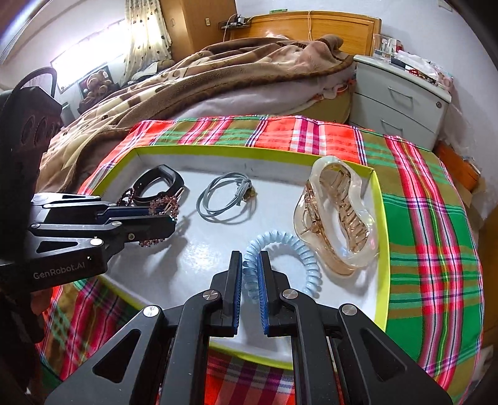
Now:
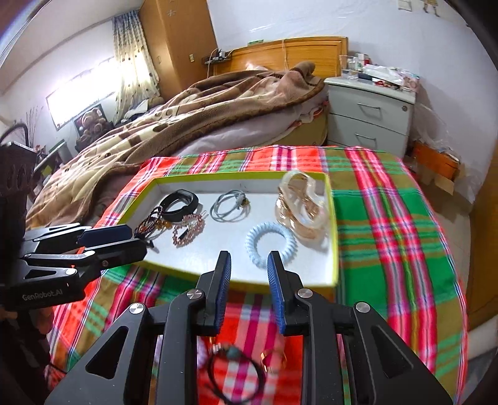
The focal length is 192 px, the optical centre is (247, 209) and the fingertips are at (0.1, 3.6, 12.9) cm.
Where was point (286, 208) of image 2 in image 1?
[315, 217]
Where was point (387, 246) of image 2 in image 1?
[433, 290]
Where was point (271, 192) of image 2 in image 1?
[288, 182]
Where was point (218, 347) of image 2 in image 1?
out of view
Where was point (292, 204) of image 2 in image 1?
[322, 210]
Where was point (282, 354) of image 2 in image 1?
out of view
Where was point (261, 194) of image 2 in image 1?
[273, 182]
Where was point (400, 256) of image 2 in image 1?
[442, 305]
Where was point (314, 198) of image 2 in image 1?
[359, 210]
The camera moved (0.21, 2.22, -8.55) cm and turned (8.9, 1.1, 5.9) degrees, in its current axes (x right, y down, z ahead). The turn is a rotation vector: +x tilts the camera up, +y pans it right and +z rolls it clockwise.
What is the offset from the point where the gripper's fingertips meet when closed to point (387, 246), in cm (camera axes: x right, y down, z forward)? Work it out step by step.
Same point in image 1: (433, 290)
Lens distortion: too large to triangulate
Depth by eye ≈ 16.8 cm
Right of the camera ≈ 15.6 cm
Down from the camera ≈ 4.1 cm
From the fingertips = (right, down, depth) − fingertips = (15.6, 4.1, 16.8) − (0.1, 3.6, 12.9) = (15.5, 0.5, 3.9) cm
If I closed now, would that point be between the fingertips? no
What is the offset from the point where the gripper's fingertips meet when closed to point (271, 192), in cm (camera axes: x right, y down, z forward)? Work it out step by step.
Same point in image 1: (288, 182)
Lens distortion: small
Without the rotation = (288, 182) rotated by (-8.9, -1.1, -5.9) degrees = (282, 208)
Shift in y = 208 − 192 = 16 px
Pixels from centre = 208 − 209 = -1 px
Depth = (focal length × move down − pixels from centre × move ahead) / shift = (192 × 2.22 − (-1) × (-8.55)) / 16 = (426.24 − 8.55) / 16 = 417.69 / 16 = 26.1 cm
Right of the camera = (x − centre x) × depth / focal length = (271 − 247) × 26.1 / 192 = 3.3 cm
Down from the camera = (y − centre y) × depth / focal length = (192 − 209) × 26.1 / 192 = -2.3 cm
From the fingertips = (right, down, depth) − fingertips = (3.3, -2.3, 26.1) − (0.1, 3.6, 12.9) = (3.2, -5.9, 13.2) cm
If I closed now, would that point be between the fingertips? no
